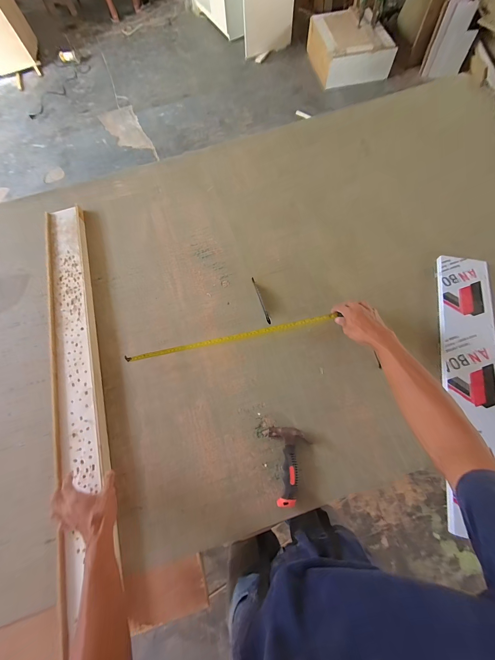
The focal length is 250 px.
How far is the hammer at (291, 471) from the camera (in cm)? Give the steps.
Edge pixels: (281, 427), (293, 507)
True span parallel to the image plane: about 18.5 cm
Apparent span = sqrt((293 - 281)^2 + (507 - 427)^2) = 81 px
Distance from the camera = focal length * true span / apparent span = 250 * 18.5 / 81 = 57.1 cm
